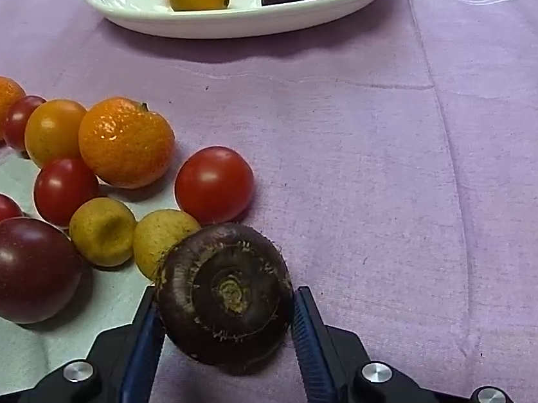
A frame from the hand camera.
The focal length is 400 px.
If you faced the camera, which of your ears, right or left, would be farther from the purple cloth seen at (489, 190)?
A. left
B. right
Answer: B
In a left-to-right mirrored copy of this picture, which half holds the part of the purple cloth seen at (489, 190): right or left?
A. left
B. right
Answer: A
